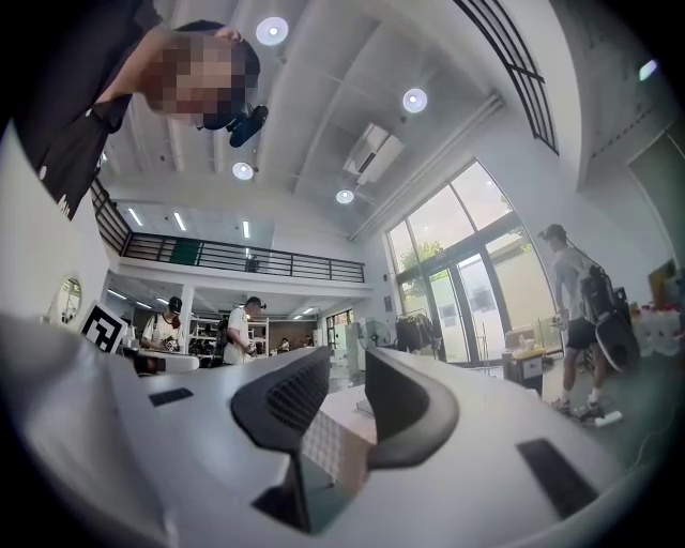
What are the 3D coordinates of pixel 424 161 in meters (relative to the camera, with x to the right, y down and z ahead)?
(1.977, -2.762, 3.407)

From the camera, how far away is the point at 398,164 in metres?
4.331

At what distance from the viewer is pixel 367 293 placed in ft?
18.121

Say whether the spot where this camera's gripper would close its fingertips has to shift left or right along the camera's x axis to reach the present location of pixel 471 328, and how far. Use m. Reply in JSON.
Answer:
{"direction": "right", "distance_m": 2.703}

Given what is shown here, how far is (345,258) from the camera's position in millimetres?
5873

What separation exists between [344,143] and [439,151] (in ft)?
8.731

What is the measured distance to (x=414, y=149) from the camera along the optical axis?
3.856m

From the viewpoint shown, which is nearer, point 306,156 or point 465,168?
point 465,168

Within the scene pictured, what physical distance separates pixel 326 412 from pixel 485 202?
14.465ft

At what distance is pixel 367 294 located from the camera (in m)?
5.514

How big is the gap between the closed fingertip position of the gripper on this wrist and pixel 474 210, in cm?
433.0

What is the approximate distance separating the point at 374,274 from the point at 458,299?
282.1 centimetres

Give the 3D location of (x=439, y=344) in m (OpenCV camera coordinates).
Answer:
(2.112, 1.701, 3.183)

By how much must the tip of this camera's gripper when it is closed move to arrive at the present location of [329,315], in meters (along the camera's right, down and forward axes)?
(-0.870, 2.244, 7.780)

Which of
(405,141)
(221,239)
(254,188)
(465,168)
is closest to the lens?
(465,168)

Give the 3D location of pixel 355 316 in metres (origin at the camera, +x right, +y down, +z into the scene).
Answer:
(0.369, 1.855, 6.231)

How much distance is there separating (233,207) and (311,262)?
11.116 feet

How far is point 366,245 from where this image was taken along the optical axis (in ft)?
19.867

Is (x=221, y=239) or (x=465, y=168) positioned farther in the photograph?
(x=221, y=239)

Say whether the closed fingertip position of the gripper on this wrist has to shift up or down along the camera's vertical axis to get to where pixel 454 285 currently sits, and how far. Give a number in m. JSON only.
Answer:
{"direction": "down", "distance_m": 0.314}

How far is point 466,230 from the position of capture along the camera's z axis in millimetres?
3161

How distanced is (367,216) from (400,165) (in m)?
2.147

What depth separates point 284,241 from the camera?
510.7cm

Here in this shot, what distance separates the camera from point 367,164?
3364 millimetres

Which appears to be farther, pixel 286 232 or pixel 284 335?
pixel 284 335

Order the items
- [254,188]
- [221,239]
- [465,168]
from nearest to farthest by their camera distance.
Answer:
[465,168], [254,188], [221,239]

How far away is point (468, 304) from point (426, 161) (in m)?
3.582
